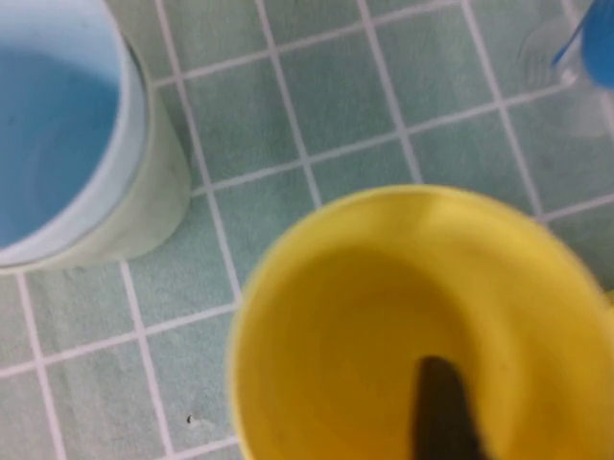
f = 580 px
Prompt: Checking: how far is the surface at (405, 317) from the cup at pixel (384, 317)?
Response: about 0.8 centimetres

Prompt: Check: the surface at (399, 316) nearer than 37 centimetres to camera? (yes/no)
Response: yes

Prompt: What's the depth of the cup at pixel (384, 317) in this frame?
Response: about 22.3 centimetres

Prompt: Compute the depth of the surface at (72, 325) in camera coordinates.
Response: about 23.4 centimetres

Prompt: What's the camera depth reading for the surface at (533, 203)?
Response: about 23.7 centimetres

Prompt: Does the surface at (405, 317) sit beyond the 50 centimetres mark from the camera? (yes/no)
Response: no

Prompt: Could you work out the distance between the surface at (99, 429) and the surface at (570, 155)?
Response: about 21.9 centimetres

